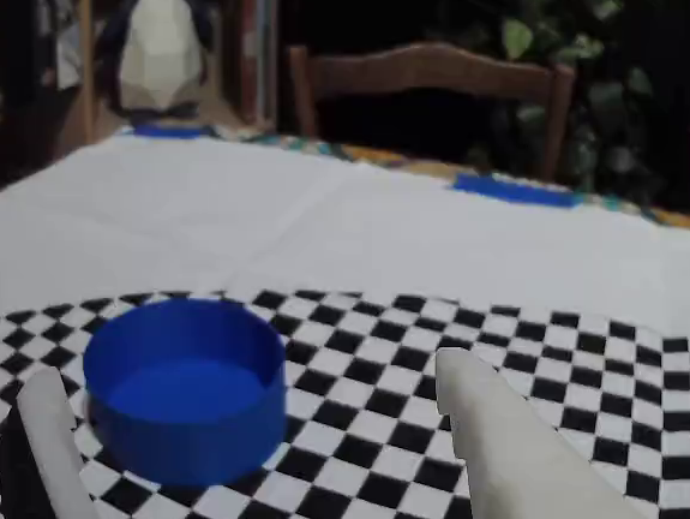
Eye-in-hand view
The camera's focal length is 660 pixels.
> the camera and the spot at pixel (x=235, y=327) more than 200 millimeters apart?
Yes
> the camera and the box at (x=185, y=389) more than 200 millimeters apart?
Yes
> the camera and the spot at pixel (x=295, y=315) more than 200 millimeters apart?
Yes
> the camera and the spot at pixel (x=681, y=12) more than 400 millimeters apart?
Yes
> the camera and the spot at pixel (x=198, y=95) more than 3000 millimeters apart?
No
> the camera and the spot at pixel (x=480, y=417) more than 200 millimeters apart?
No
